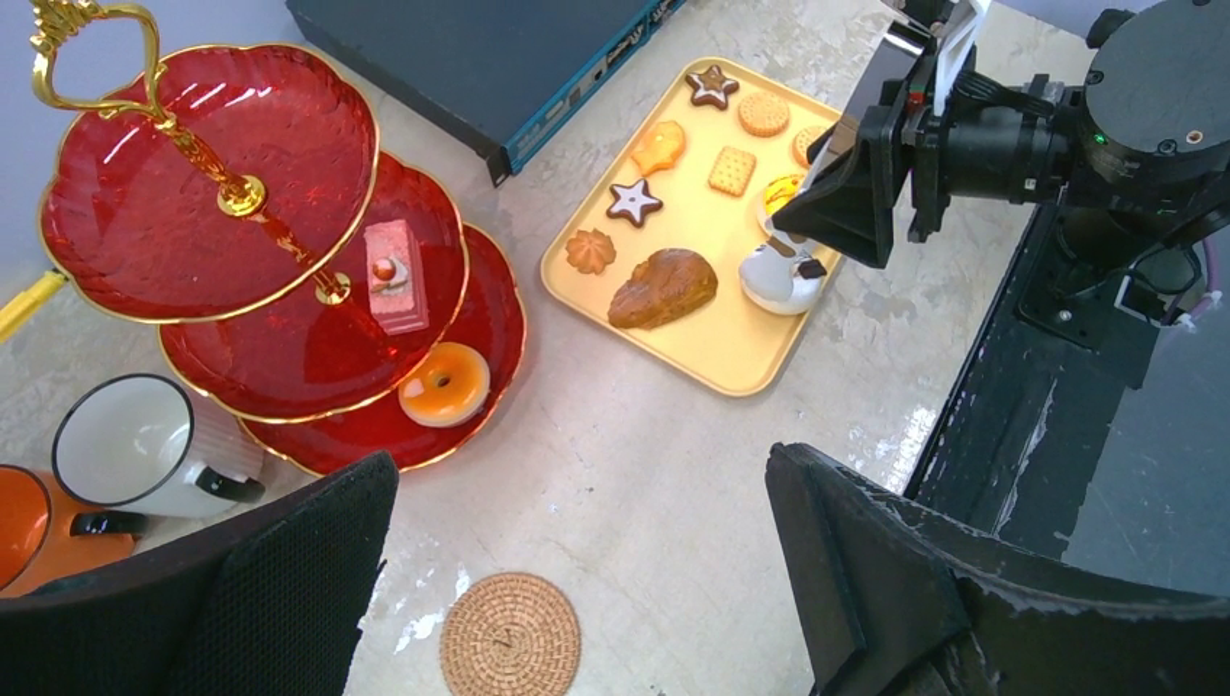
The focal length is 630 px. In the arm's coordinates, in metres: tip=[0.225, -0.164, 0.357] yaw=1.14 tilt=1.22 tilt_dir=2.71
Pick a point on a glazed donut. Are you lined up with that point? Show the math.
Glazed donut: at (441, 392)
Spot straight below the gripper: (618, 563)
Error right in the picture ≈ -0.133 m
Error up in the picture ≈ 0.121 m
Picture right, in the arm's axes = (cos(yaw), sin(yaw)) = (cos(1.14), sin(1.14)) = (0.418, 0.909)
Picture up, in the arm's axes = (-sin(yaw), cos(yaw)) = (-0.909, 0.418)
Move = error right · picture right + error up · picture up = -0.133 · (0.418, 0.909) + 0.121 · (-0.909, 0.418) = (-0.166, -0.070) m
Target = tip + move = (0.225, -0.164) + (-0.166, -0.070) = (0.059, -0.234) m
Length of the move = √((-0.166)² + (-0.070)²) = 0.180 m
Lined up (within 0.02 m)? 0.180 ≥ 0.02, so no
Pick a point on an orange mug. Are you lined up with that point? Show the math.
Orange mug: at (65, 537)
Spot straight below the gripper: (618, 563)
Error right in the picture ≈ -0.356 m
Error up in the picture ≈ 0.010 m
Picture right, in the arm's axes = (cos(yaw), sin(yaw)) = (cos(1.14), sin(1.14)) = (0.418, 0.909)
Picture up, in the arm's axes = (-sin(yaw), cos(yaw)) = (-0.909, 0.418)
Move = error right · picture right + error up · picture up = -0.356 · (0.418, 0.909) + 0.010 · (-0.909, 0.418) = (-0.158, -0.319) m
Target = tip + move = (0.225, -0.164) + (-0.158, -0.319) = (0.067, -0.483) m
Length of the move = √((-0.158)² + (-0.319)²) = 0.356 m
Lined up (within 0.02 m)? 0.356 ≥ 0.02, so no
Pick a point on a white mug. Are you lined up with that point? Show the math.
White mug: at (155, 456)
Spot straight below the gripper: (618, 563)
Error right in the picture ≈ -0.310 m
Error up in the picture ≈ 0.062 m
Picture right, in the arm's axes = (cos(yaw), sin(yaw)) = (cos(1.14), sin(1.14)) = (0.418, 0.909)
Picture up, in the arm's axes = (-sin(yaw), cos(yaw)) = (-0.909, 0.418)
Move = error right · picture right + error up · picture up = -0.310 · (0.418, 0.909) + 0.062 · (-0.909, 0.418) = (-0.186, -0.256) m
Target = tip + move = (0.225, -0.164) + (-0.186, -0.256) = (0.039, -0.420) m
Length of the move = √((-0.186)² + (-0.256)²) = 0.316 m
Lined up (within 0.02 m)? 0.316 ≥ 0.02, so no
